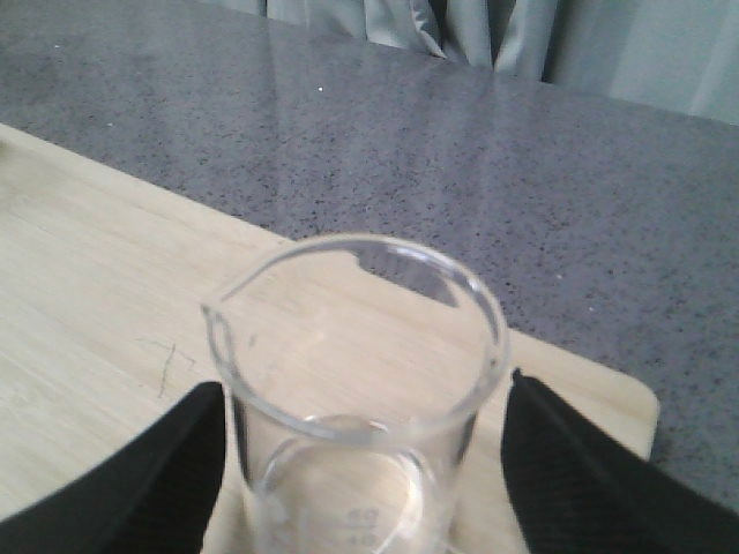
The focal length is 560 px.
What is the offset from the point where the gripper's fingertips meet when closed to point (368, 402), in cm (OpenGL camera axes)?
(-0.2, -0.6, -3.7)

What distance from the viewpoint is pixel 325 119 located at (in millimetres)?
368

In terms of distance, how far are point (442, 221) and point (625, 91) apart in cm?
27.6

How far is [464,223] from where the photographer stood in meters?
0.27

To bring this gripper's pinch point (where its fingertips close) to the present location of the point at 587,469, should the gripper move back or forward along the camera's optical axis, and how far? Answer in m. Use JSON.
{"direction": "back", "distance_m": 0.037}

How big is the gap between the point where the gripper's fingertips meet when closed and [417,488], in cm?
2.6

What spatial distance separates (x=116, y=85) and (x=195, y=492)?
0.37 meters

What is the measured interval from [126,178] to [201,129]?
0.339 ft

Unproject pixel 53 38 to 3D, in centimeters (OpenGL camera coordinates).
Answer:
(-26.3, 18.6, -46.8)

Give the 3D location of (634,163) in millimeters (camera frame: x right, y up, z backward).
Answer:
(157, 61, -342)

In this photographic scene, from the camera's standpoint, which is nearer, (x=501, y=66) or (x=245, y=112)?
(x=245, y=112)

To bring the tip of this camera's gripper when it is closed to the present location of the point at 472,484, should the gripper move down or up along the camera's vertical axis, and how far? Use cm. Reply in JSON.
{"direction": "down", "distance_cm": 2.1}

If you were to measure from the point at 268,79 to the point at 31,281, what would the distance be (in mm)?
278

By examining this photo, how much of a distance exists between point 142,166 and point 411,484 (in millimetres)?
234

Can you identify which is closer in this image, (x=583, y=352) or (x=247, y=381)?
(x=247, y=381)

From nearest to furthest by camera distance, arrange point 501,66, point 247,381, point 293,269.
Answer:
1. point 247,381
2. point 293,269
3. point 501,66

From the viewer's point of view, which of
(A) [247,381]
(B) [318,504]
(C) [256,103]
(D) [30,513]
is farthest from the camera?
(C) [256,103]

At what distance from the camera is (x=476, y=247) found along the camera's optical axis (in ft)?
0.84

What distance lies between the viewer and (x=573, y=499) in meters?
0.08

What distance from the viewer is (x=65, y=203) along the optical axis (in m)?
0.23

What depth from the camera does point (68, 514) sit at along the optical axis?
6.9 cm

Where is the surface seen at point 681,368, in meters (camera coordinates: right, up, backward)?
(0.109, -0.037, -0.201)

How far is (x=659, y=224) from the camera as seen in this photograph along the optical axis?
0.935 ft

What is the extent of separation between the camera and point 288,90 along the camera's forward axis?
408 millimetres

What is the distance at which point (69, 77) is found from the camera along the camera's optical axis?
396mm

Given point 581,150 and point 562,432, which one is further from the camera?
point 581,150

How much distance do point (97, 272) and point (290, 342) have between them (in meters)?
0.07
